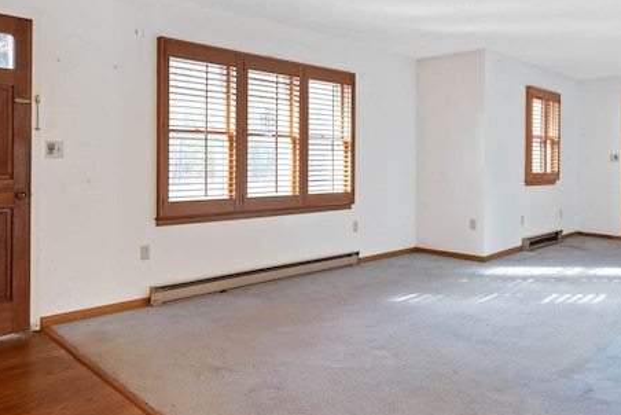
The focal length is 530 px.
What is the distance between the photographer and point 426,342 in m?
3.33

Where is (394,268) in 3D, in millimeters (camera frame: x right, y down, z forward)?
(885, 645, 5661)

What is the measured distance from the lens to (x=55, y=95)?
11.3 ft

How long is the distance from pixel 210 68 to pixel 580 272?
4218 mm

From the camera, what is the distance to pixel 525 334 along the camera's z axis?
3527mm

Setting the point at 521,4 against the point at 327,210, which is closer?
the point at 521,4

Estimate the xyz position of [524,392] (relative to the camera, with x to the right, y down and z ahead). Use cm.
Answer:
(102, 89, 263)

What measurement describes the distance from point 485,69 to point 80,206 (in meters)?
4.53

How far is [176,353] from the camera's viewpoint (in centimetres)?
306

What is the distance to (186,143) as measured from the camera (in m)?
4.19

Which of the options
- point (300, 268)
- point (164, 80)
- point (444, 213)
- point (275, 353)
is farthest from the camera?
point (444, 213)

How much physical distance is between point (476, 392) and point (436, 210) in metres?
4.06

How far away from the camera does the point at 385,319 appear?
12.5ft

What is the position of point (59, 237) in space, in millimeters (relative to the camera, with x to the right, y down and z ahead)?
(-1717, 202, 3518)

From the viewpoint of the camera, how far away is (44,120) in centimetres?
341

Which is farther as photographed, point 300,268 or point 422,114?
point 422,114

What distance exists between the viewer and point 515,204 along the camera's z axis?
672cm

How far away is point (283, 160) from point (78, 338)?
247cm

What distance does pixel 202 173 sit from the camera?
4.32 metres

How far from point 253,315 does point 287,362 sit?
0.94 meters

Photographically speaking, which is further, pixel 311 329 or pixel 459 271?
pixel 459 271

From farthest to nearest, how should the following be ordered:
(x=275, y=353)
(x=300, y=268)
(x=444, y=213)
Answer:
1. (x=444, y=213)
2. (x=300, y=268)
3. (x=275, y=353)

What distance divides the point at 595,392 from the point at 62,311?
3.22m
